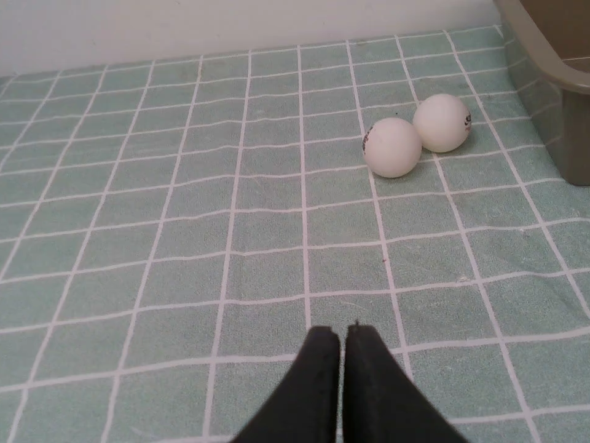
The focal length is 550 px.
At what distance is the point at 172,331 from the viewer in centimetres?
29.8

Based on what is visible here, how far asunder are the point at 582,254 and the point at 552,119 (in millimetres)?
93

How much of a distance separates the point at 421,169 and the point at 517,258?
10.0cm

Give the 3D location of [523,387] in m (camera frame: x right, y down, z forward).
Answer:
(0.104, 0.076, 0.246)

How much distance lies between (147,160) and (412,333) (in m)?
0.251

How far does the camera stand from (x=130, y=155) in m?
0.437

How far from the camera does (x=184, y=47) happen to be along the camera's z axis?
560 mm

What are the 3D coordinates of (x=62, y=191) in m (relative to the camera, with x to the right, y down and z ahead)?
(-0.166, -0.022, 0.411)

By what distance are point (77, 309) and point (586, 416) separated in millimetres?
265

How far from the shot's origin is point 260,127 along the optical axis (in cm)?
44.5

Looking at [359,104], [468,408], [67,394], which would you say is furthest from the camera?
[359,104]

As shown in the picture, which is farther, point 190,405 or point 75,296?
point 75,296

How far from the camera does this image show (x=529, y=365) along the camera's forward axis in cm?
25.4

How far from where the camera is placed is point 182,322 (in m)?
0.303

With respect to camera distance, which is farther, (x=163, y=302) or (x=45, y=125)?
(x=45, y=125)

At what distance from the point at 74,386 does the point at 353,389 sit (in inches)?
8.97

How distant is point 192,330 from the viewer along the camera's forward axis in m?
0.297

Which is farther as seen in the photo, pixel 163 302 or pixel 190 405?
pixel 163 302

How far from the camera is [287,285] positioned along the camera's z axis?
0.313 meters

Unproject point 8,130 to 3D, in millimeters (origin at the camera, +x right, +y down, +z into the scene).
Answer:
(-242, -77, 490)

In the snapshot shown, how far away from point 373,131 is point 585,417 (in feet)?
0.684

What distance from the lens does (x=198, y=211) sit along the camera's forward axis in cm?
37.3

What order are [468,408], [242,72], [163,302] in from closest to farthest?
[468,408] → [163,302] → [242,72]
